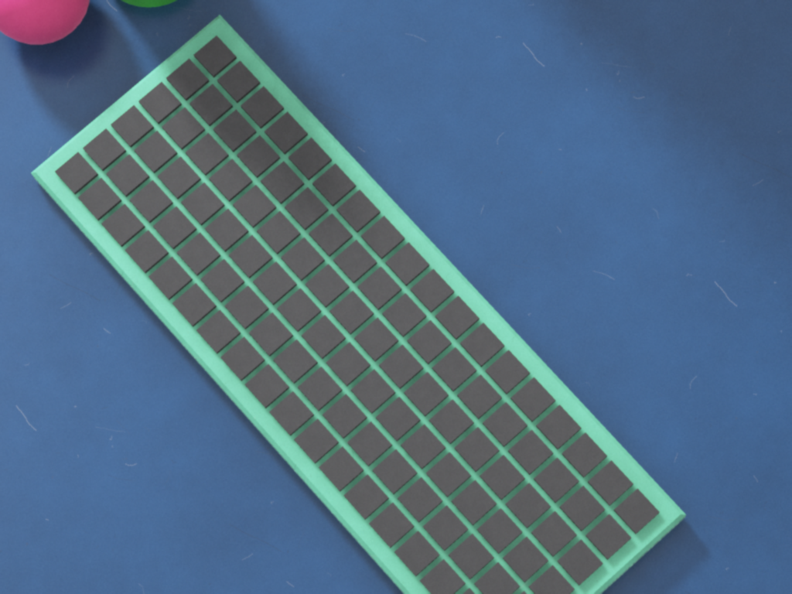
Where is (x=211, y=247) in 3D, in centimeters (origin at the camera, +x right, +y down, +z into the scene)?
(-9.5, -2.5, 118.1)

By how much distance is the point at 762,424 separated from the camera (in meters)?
1.164

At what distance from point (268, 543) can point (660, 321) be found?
0.229 meters

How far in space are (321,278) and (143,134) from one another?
0.122m

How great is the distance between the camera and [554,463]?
45.15 inches

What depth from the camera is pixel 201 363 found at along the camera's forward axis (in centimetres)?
117.2

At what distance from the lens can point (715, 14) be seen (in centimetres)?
121.8

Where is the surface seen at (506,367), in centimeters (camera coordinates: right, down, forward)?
(5.6, 3.6, 116.0)

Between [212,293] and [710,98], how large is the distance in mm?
280

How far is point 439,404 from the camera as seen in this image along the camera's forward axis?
3.804 ft

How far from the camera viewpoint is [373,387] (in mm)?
1160

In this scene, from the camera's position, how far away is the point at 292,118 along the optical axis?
119.6cm

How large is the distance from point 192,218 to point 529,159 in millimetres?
178

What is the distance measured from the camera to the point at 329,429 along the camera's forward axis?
3.802ft

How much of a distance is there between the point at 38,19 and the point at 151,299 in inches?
6.14

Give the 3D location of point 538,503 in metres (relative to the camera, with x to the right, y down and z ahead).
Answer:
(0.071, 0.103, 1.142)

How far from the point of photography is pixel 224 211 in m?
1.186

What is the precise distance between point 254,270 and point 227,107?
0.293 ft
